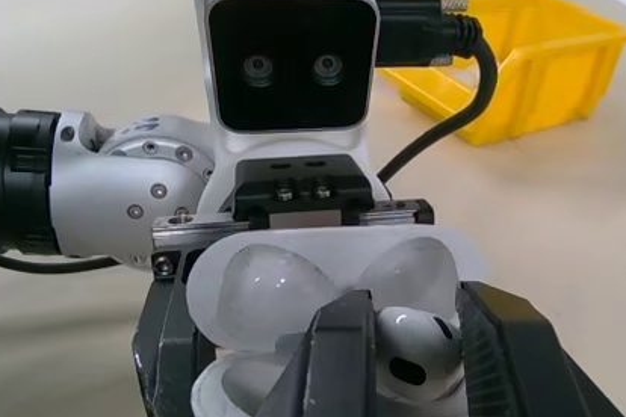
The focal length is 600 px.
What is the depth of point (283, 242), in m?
0.111
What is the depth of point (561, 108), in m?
0.477
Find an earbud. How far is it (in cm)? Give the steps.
Position in the image: (419, 348)
Opposite edges: (418, 310), (418, 402)
Span in the image = 402 − 310 = 92 px
Physical span ≈ 1.6 cm
Depth = focal length × physical span / span in the image = 600 × 1.6 / 92 = 10.4 cm
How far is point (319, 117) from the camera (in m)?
0.166
